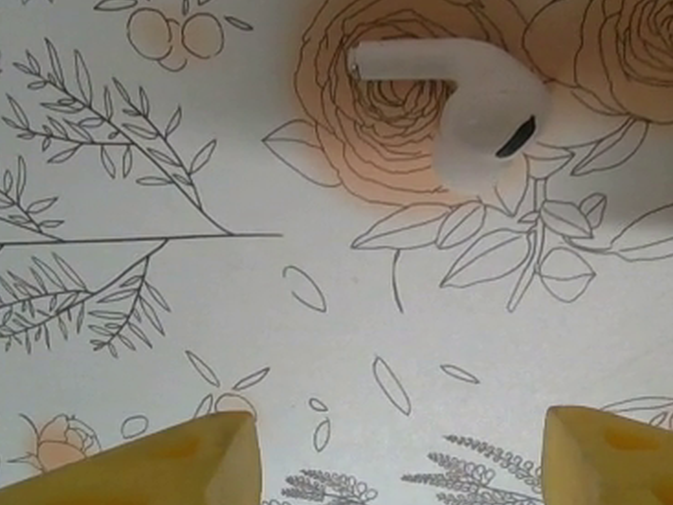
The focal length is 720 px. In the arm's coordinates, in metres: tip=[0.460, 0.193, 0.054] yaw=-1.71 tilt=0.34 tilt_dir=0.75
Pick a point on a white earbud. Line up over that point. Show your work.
White earbud: at (499, 105)
Where the gripper would land: (454, 319)
Offset right in the picture ≈ 0.009 m
Offset up in the picture ≈ 0.041 m
Picture right, in the arm's axes = (cos(yaw), sin(yaw)) = (cos(-1.71), sin(-1.71)) = (-0.139, -0.990)
Picture up, in the arm's axes = (-sin(yaw), cos(yaw)) = (0.990, -0.139)
Move = offset right × picture right + offset up × picture up = 0.009 × (-0.139, -0.990) + 0.041 × (0.990, -0.139) = (0.039, -0.015) m
New position = tip + move = (0.460, 0.193) + (0.039, -0.015) = (0.499, 0.178) m
Distance to move = √(0.039² + (-0.015)²) = 0.042 m
Lined up before the move (within 0.02 m)? 0.042 ≥ 0.02, so no
